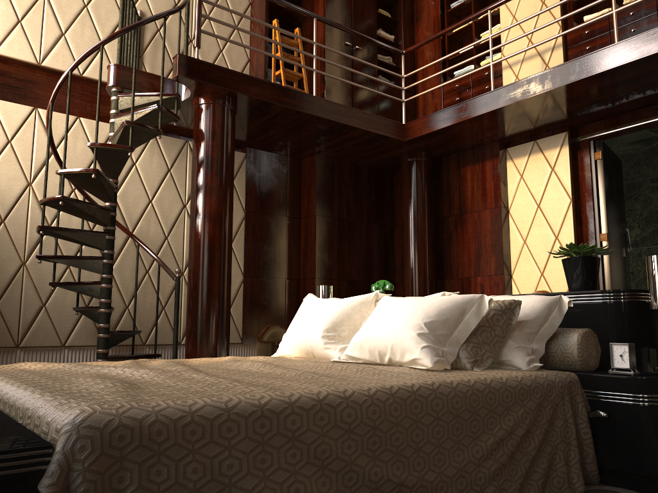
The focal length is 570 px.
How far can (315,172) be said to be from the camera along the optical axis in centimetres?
555

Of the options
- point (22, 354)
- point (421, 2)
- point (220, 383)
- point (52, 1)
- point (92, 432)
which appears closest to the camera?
point (92, 432)

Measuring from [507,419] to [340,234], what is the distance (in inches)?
161

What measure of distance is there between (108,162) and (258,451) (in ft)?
10.2

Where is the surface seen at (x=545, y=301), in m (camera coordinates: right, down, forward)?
(0.79, 0.20, 2.09)

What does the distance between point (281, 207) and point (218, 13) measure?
1902 mm

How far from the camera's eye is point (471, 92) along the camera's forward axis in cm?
566

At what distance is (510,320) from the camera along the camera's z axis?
2.01m

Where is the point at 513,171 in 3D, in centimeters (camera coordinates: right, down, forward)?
(165, -67, 512)

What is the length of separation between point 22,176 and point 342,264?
286 centimetres

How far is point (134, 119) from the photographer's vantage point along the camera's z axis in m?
3.92

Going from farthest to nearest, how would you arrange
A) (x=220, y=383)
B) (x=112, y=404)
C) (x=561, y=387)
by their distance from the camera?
(x=561, y=387)
(x=220, y=383)
(x=112, y=404)

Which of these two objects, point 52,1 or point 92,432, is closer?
point 92,432

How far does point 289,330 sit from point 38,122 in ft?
9.70

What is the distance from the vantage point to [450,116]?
15.7 ft

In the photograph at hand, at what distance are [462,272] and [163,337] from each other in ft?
9.01

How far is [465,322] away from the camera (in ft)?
6.32

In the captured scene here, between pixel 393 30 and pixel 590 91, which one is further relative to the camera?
pixel 393 30

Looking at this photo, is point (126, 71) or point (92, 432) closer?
point (92, 432)

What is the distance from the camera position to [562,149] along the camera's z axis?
4.77 meters

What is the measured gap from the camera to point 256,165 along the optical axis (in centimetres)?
540

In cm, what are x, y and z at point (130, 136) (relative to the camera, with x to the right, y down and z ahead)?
(-128, -71, 367)

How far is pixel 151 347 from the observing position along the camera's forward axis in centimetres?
461
